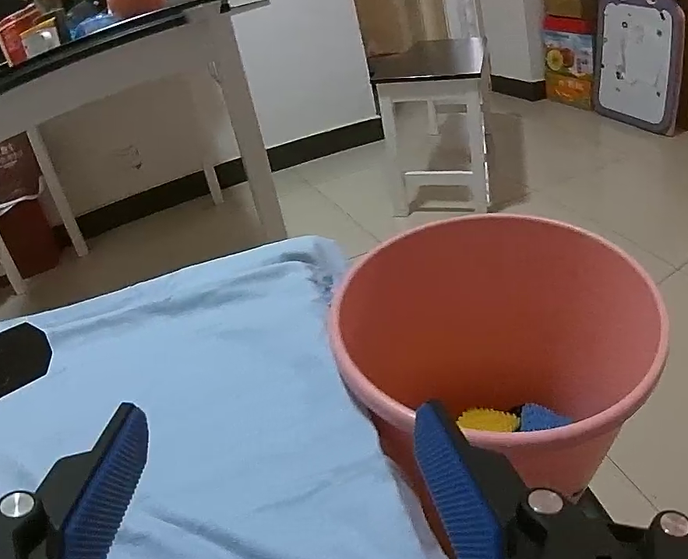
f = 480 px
Pick the farther one: the surface at column 445, row 147 or the surface at column 79, row 80. Reply in plain English.
Answer: Probably the surface at column 445, row 147.
Where along the depth axis is the surface at column 436, row 134, counting from the camera? Round it. Reply in plain English.
Answer: It's about 84 in away.
distance the surface at column 614, row 414 and the surface at column 84, row 327
Round it. Reply in plain English.
Answer: That's roughly 16 in.
Can you tell how far the surface at column 614, row 414 is from the camera? Round it. Reply in plain English.
Answer: It's roughly 8 in from the lens.
I want to know how far the surface at column 79, row 80 is from the surface at column 436, row 134. Round it. Reply in plain English.
Answer: Approximately 69 in.
What is the true 3D distance from the surface at column 445, row 147 to the surface at column 279, row 216? Round it. Reply in plain English.
Answer: I'd say 51 in.
